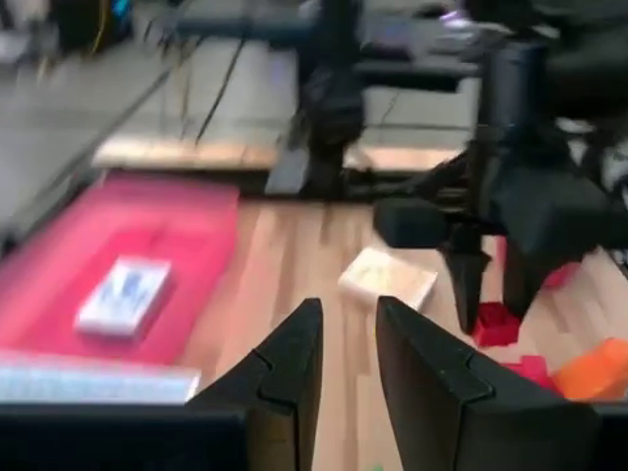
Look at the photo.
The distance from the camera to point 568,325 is 0.4 m.
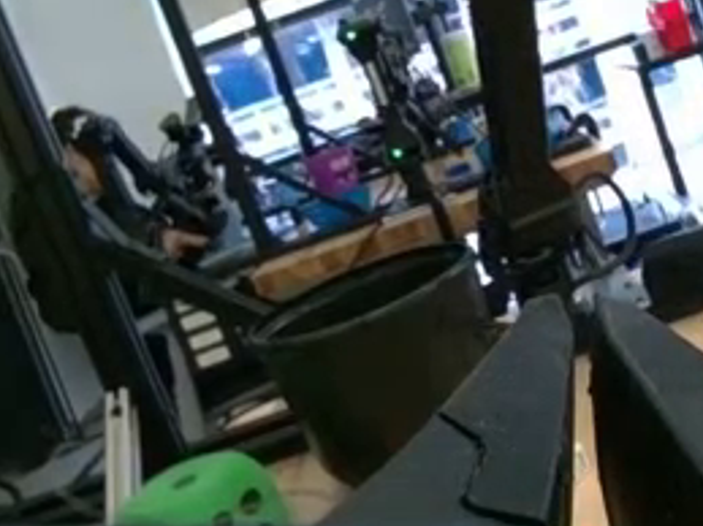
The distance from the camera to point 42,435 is 3.5 m.
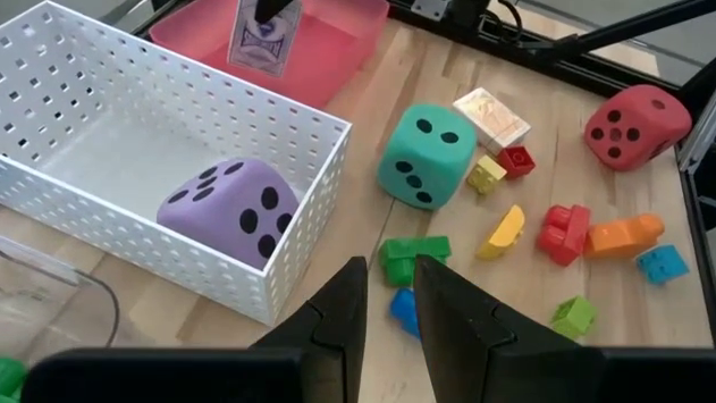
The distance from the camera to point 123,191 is 0.4 m.
